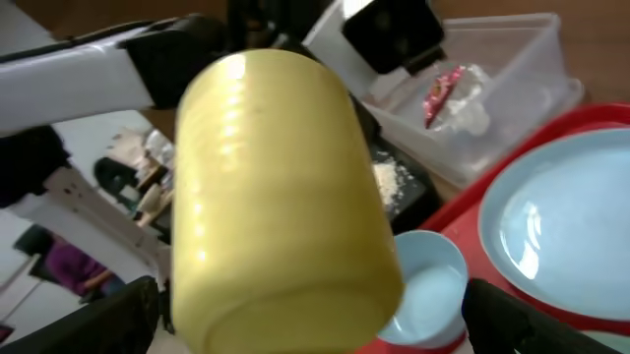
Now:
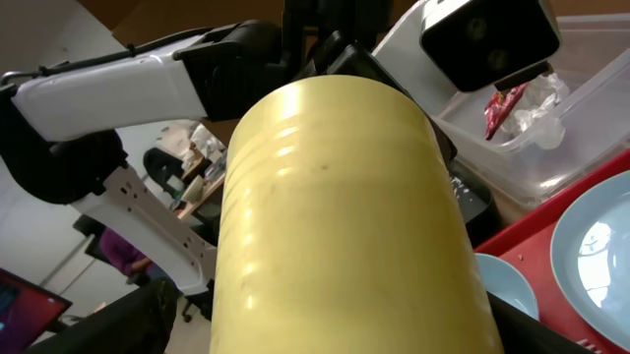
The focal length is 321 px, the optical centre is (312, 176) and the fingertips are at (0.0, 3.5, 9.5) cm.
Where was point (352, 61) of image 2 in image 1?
[285, 46]
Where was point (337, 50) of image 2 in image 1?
[272, 38]
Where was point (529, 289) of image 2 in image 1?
[461, 259]
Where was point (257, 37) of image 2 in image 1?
[200, 28]
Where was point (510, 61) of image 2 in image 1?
[410, 47]
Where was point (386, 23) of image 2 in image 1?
[316, 15]
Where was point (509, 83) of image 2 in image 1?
[414, 66]
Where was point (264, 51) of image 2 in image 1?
[207, 41]
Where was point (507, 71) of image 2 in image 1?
[409, 55]
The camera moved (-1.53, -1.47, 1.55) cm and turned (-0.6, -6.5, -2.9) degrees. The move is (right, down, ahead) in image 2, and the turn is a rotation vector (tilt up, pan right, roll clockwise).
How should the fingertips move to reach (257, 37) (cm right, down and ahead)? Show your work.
Same point in image 1: (200, 28)
Lens distortion: small, but the point shifts too little to triangulate reliably
Depth by eye ≈ 22.0 cm
Right of the camera = (x - centre x) * depth / focal length = (257 - 312) * 22.0 / 321 = -3.8 cm
Down from the camera = (y - centre y) * depth / focal length = (37 - 176) * 22.0 / 321 = -9.5 cm
Offset = (right, down, depth) - fingertips = (-3.8, -9.5, 22.0) - (0.0, 3.5, 9.5) = (-3.8, -13.0, 12.5) cm
If I closed now, would that point be between the fingertips? no
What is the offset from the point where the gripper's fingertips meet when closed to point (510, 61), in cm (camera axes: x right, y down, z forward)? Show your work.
Same point in image 1: (410, 47)
Lens distortion: small
With the camera's turn undone = (410, 47) rotated by (0.6, 6.5, 2.9) degrees = (459, 44)
Parallax in x = 459 - 510 = -51 px
Pixels from centre = 459 - 312 = 147 px
Depth = (focal length * move right - pixels from centre * move ahead) / parallax = (321 * (-1.53) - 147 * 1.55) / (-51) = (-491.13 - 227.85) / (-51) = -718.98 / (-51) = 14.1 cm
Right of the camera = (x - centre x) * depth / focal length = (510 - 312) * 14.1 / 321 = 8.7 cm
Down from the camera = (y - centre y) * depth / focal length = (61 - 176) * 14.1 / 321 = -5.1 cm
Offset = (right, down, depth) - fingertips = (8.7, -5.1, 14.1) - (0.0, 3.5, 9.5) = (8.7, -8.6, 4.6) cm
If I closed now, would that point be between the fingertips? no
